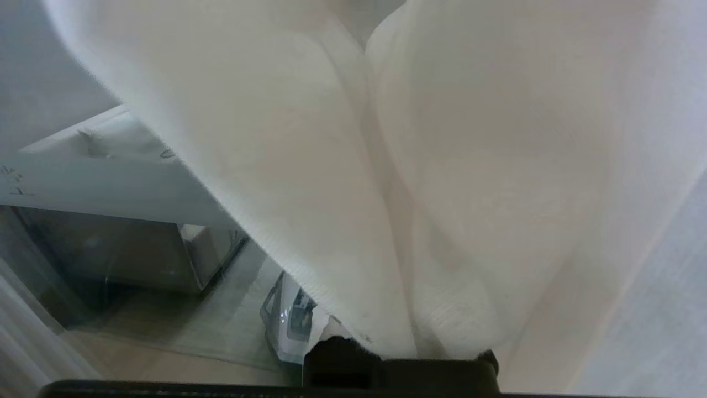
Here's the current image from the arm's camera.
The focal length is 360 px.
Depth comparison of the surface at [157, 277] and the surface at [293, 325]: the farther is the surface at [157, 277].
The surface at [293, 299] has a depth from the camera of 5 feet.
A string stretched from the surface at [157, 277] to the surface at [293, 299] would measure 2 feet.
